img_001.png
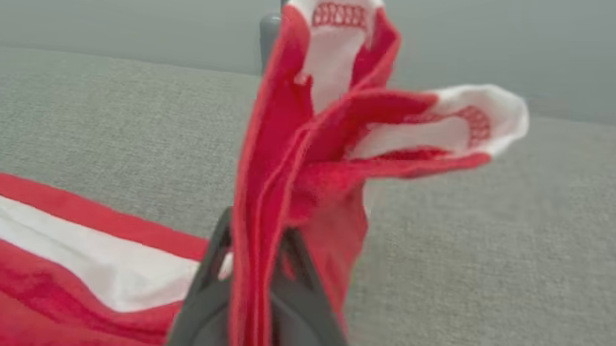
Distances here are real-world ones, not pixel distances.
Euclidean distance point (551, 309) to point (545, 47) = 40.3 cm
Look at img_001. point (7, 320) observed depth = 16.6 cm
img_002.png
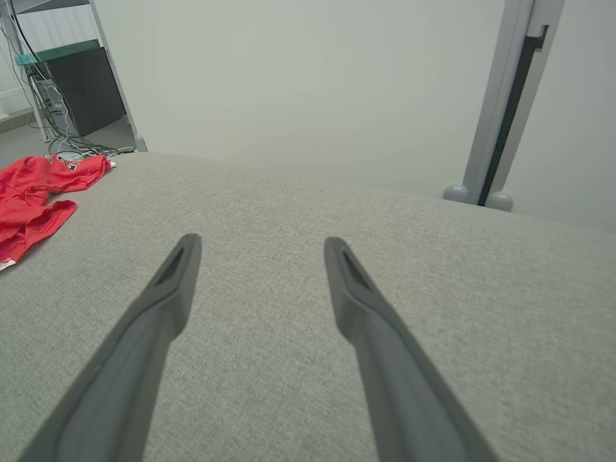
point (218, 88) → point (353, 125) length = 35.4 cm
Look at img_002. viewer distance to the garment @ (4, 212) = 32.8 cm
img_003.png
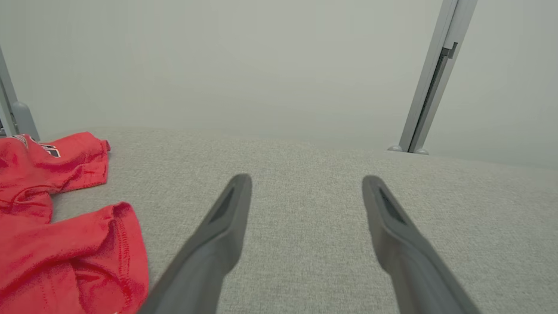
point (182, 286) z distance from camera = 6.7 cm
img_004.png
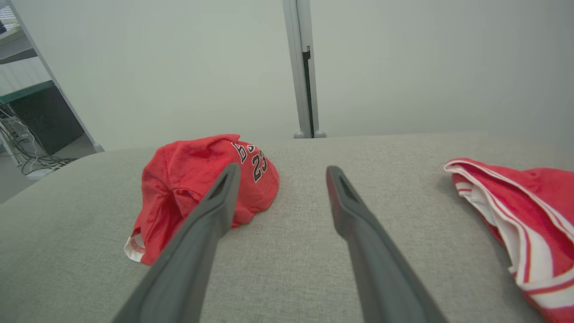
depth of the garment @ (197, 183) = 20.3 cm
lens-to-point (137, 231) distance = 23.8 cm
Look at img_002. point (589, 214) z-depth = 53.9 cm
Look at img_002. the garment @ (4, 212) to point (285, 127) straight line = 54.4 cm
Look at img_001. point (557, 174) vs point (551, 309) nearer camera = point (551, 309)
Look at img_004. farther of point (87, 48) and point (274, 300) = point (87, 48)
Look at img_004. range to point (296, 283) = 19.2 cm
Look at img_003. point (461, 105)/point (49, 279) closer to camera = point (49, 279)
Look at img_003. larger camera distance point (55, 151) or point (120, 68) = point (120, 68)
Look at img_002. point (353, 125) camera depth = 64.0 cm
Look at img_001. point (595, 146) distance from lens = 29.2 cm
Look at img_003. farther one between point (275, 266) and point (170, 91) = point (170, 91)
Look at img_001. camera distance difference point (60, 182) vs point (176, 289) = 5.1 cm
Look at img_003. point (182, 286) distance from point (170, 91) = 72.3 cm
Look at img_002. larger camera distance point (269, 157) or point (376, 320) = point (269, 157)
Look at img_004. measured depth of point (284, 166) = 35.1 cm
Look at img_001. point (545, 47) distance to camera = 53.1 cm
